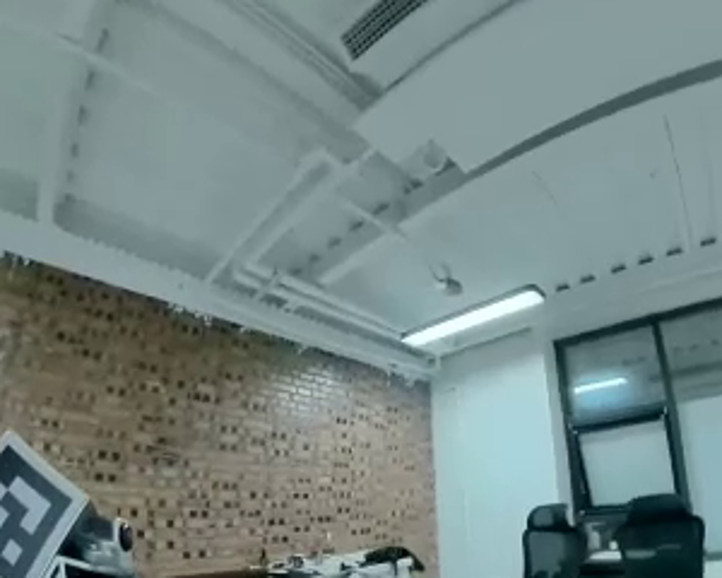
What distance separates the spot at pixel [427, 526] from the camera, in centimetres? 288 centimetres
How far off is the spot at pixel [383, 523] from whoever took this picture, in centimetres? 268 centimetres
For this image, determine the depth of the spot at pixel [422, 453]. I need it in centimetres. 325 centimetres
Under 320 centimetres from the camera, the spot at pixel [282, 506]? Yep
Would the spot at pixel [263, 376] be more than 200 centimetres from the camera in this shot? Yep
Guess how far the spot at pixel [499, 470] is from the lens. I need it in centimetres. 267 centimetres
